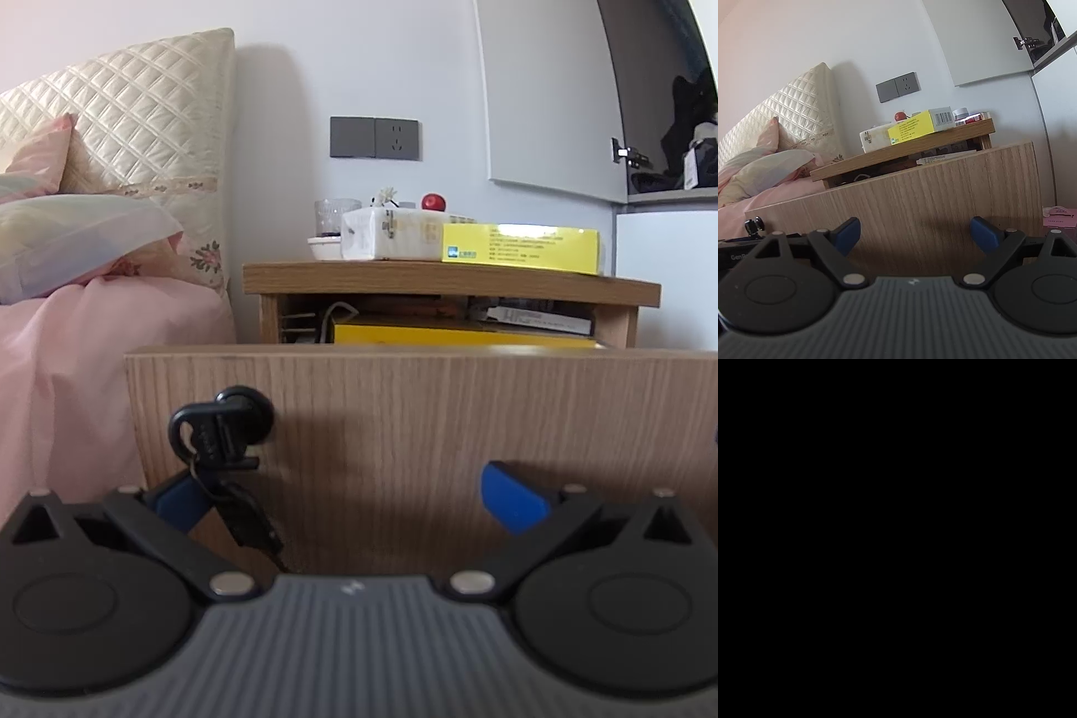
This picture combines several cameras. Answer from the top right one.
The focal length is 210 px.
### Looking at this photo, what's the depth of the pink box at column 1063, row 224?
The pink box at column 1063, row 224 sits about 44.3 cm away.

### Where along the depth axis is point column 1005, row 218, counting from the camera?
That's 12.7 cm.

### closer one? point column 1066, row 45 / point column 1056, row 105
Point column 1066, row 45 is the nearer one.

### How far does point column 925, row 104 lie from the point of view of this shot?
The depth is 77.4 cm.

